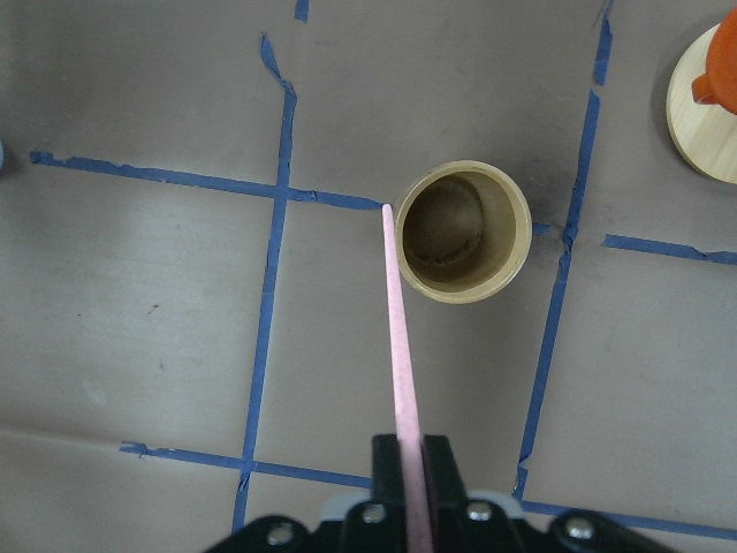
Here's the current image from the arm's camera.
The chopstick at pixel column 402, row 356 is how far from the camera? 19.9 cm
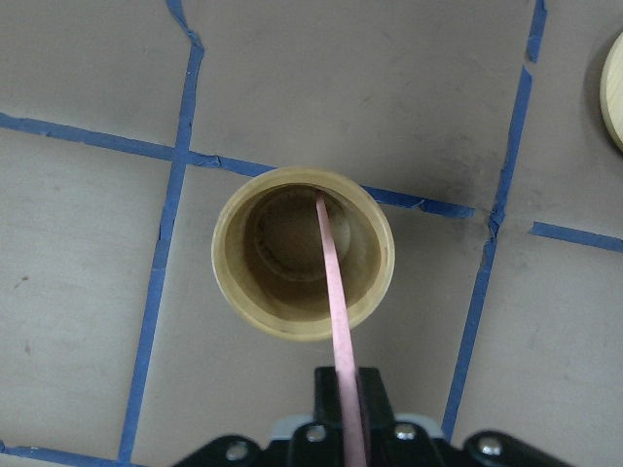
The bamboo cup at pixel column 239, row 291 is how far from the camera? 21.8 cm
